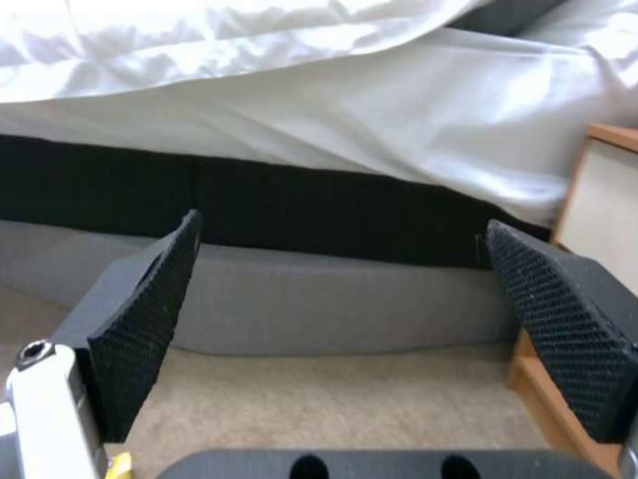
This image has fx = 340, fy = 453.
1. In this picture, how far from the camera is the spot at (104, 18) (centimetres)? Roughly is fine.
45 centimetres from the camera.
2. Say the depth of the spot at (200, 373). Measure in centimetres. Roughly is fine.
65 centimetres or so.
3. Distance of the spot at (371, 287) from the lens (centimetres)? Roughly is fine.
Looks like 69 centimetres.
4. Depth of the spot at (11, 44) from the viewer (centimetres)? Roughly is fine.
Around 46 centimetres.
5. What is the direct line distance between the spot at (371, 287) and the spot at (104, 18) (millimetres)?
My estimate is 548 millimetres.
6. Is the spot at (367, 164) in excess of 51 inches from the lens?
Nope.
